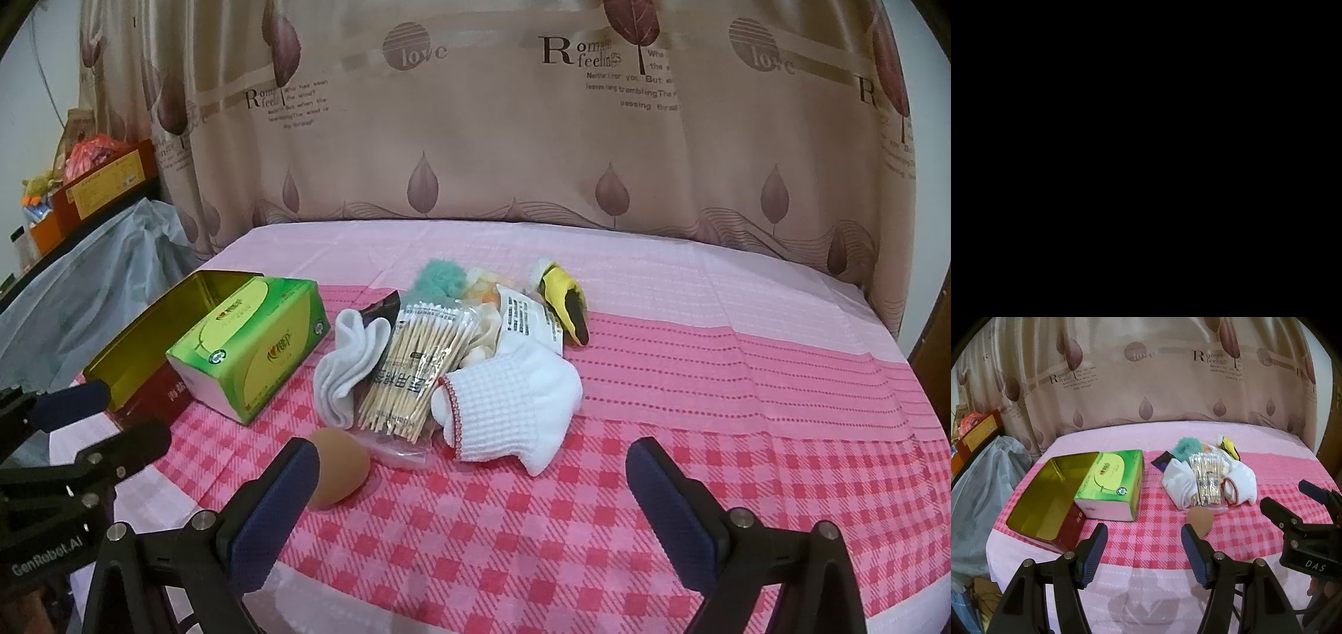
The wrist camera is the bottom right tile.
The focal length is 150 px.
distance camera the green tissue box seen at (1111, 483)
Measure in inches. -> ~9.1 inches
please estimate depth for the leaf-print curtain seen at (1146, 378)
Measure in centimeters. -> ~42.3 centimeters
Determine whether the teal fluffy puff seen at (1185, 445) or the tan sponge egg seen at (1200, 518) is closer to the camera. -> the tan sponge egg
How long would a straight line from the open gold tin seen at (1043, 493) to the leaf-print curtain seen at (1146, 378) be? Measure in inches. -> ~19.2 inches
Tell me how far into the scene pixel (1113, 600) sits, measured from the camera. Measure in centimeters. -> ~15.7 centimeters
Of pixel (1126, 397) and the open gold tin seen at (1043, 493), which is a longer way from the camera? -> pixel (1126, 397)
